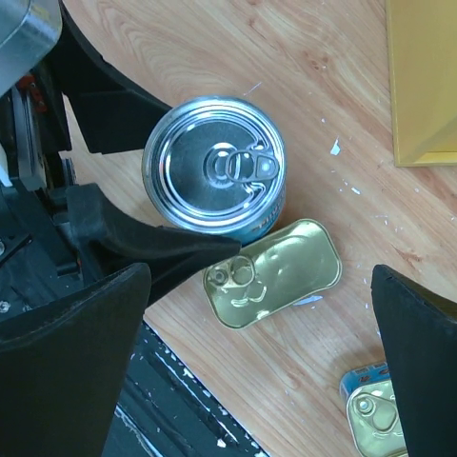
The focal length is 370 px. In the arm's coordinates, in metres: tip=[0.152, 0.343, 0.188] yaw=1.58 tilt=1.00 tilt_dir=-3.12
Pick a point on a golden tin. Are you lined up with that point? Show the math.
Golden tin: pixel (293, 264)
Spot straight below the gripper: (268, 275)
Offset right in the image ~ 0.018 m
Offset up in the image ~ 0.008 m
Image right, in the arm's axes = (cos(yaw), sin(yaw)) = (cos(1.58), sin(1.58)) = (-0.009, 1.000)
Image up, in the arm's axes = (-sin(yaw), cos(yaw)) = (-1.000, -0.009)
Move = offset right * image right + offset up * image up = 0.018 * (-0.009, 1.000) + 0.008 * (-1.000, -0.009) = (-0.008, 0.018) m
New position = tip + move = (0.152, 0.343) + (-0.008, 0.018) = (0.144, 0.361) m
Length of the move = sqrt((-0.008)**2 + 0.018**2) = 0.01970 m
Lined up (within 0.02 m)? 0.01970 < 0.02, so yes
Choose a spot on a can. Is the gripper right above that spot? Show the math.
Can: pixel (215, 152)
Spot straight below the gripper: (268, 275)
Offset right in the image ~ -0.030 m
Offset up in the image ~ 0.072 m
Image right, in the arm's axes = (cos(yaw), sin(yaw)) = (cos(1.58), sin(1.58)) = (-0.009, 1.000)
Image up, in the arm's axes = (-sin(yaw), cos(yaw)) = (-1.000, -0.009)
Move = offset right * image right + offset up * image up = -0.030 * (-0.009, 1.000) + 0.072 * (-1.000, -0.009) = (-0.072, -0.031) m
New position = tip + move = (0.152, 0.343) + (-0.072, -0.031) = (0.080, 0.312) m
Length of the move = sqrt((-0.072)**2 + (-0.031)**2) = 0.078 m
Lined up (within 0.02 m)? 0.078 >= 0.02, so no
